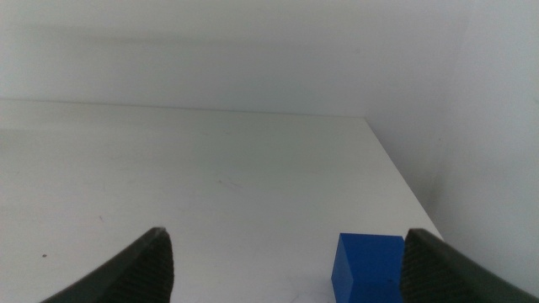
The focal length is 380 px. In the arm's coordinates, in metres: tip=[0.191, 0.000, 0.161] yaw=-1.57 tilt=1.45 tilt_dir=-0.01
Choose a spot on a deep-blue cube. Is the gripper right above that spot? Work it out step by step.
Deep-blue cube: pixel (367, 265)
Where the gripper would land: below the image
Offset right in the image ≈ 0.073 m
Offset up in the image ≈ 0.111 m
Image right, in the arm's axes = (cos(yaw), sin(yaw)) = (cos(-1.57), sin(-1.57)) = (0.001, -1.000)
Image up, in the arm's axes = (-sin(yaw), cos(yaw)) = (1.000, 0.001)
Move = offset right × image right + offset up × image up = 0.073 × (0.001, -1.000) + 0.111 × (1.000, 0.001) = (0.111, -0.073) m
New position = tip + move = (0.191, 0.000) + (0.111, -0.073) = (0.302, -0.073) m
Distance to move = √(0.111² + (-0.073)²) = 0.133 m
Lined up (within 0.02 m)? 0.133 ≥ 0.02, so no
